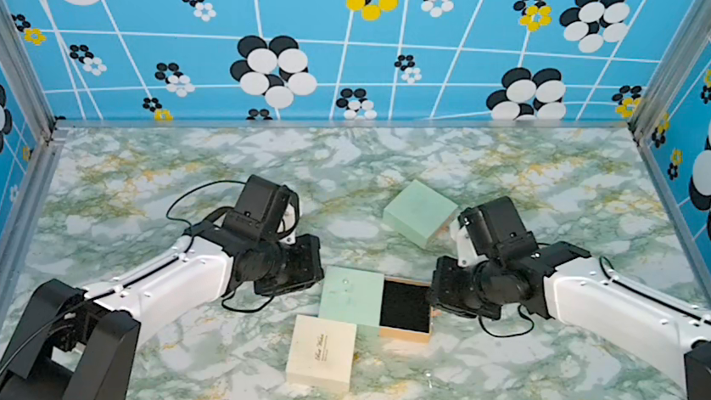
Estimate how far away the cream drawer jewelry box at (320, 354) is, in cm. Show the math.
True span ≈ 10.2 cm
Edges: (316, 389), (323, 318)
Span in pixels = √((323 - 316)² + (389 - 318)²) = 71 px
Focal length ≈ 620 px
Depth = focal length × true span / span in pixels = 620 × 10.2 / 71 = 89.1 cm
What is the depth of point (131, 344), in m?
0.49
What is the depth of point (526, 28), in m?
1.11
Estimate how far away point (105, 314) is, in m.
0.51
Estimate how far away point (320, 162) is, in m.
1.17
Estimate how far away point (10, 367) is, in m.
0.49
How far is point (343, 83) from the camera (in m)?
1.20
